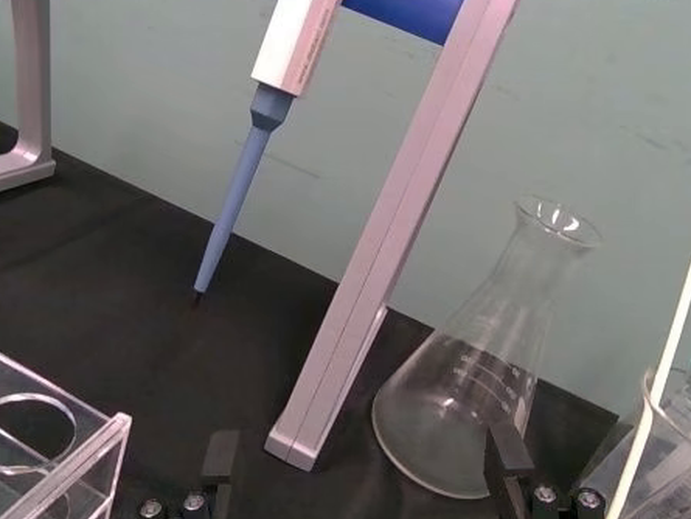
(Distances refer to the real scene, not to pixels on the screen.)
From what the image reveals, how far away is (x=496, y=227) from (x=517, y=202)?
383 millimetres

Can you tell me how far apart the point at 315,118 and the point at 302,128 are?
0.070 ft

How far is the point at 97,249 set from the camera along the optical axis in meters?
0.403

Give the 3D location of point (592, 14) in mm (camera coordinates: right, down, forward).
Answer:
(230, -229, 565)

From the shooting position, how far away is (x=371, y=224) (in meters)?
0.275

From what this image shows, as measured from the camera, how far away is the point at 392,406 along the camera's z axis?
32.4 cm

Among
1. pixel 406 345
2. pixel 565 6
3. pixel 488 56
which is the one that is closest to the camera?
pixel 488 56

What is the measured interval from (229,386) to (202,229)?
170 mm

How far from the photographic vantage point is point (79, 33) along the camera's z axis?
76.0 centimetres

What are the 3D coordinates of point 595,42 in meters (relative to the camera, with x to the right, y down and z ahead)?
(0.235, -0.205, 0.573)

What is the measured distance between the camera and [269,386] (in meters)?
0.347

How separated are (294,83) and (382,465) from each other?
198 millimetres

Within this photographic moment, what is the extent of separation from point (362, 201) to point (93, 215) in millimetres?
350

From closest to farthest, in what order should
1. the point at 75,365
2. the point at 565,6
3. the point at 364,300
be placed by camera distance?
the point at 364,300 < the point at 75,365 < the point at 565,6

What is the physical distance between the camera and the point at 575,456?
15.22 inches

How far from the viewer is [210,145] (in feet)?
2.504

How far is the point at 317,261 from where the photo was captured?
0.771m

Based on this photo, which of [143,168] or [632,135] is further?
[143,168]

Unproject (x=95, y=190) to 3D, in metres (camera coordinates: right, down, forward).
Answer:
(-0.194, -0.054, 0.465)

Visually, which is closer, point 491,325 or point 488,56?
point 488,56

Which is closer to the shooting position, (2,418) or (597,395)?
(2,418)

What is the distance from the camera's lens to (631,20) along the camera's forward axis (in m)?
0.557

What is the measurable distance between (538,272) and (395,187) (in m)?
0.077
